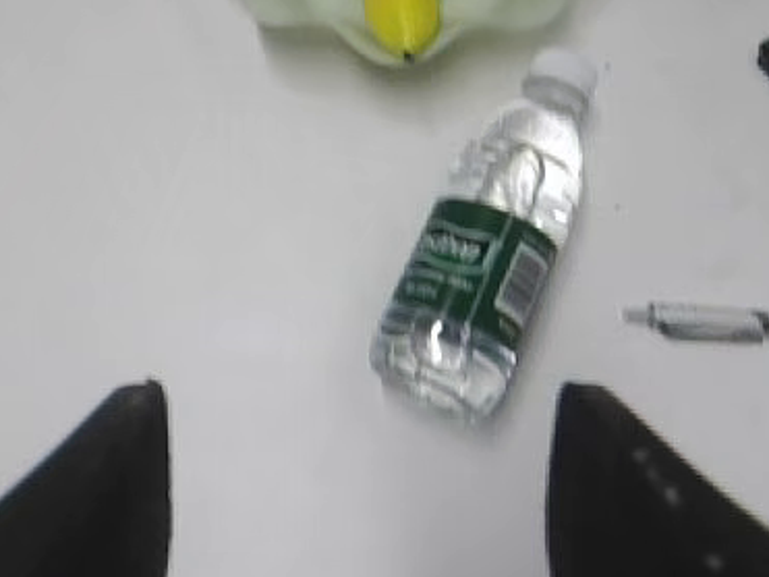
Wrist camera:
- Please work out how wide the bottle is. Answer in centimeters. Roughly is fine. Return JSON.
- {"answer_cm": 6}
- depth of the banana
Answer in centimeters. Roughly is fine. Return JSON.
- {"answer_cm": 49}
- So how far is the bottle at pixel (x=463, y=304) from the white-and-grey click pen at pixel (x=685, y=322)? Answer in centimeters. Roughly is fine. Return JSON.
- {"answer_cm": 11}
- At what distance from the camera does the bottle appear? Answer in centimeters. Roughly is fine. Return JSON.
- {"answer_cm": 43}
